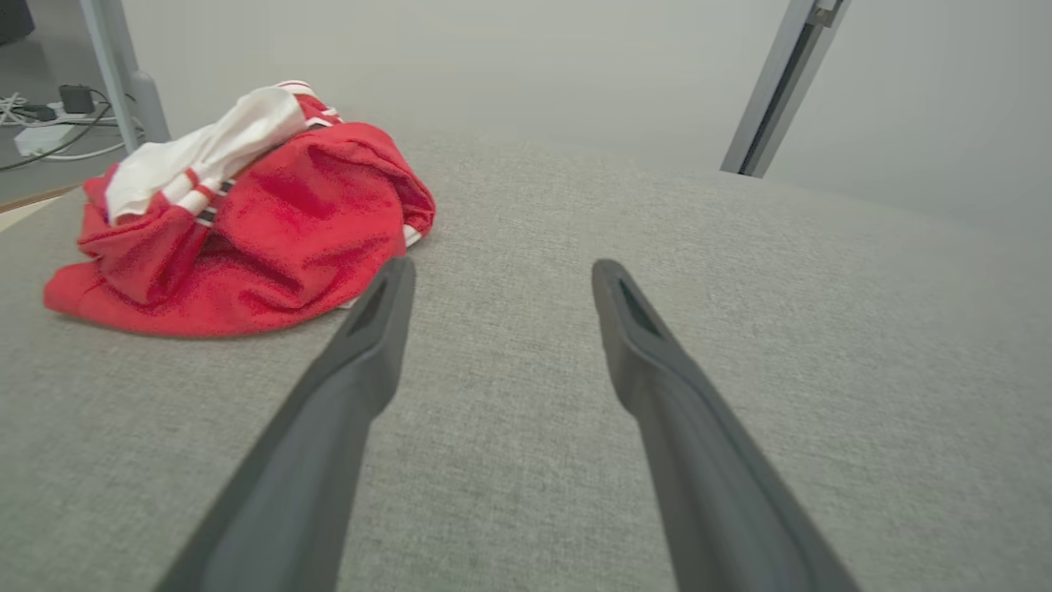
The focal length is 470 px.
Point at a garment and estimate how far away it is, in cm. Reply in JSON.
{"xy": [245, 229], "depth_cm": 19.8}
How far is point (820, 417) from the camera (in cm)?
20.0
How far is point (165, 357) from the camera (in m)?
0.189
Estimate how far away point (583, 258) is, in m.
0.272
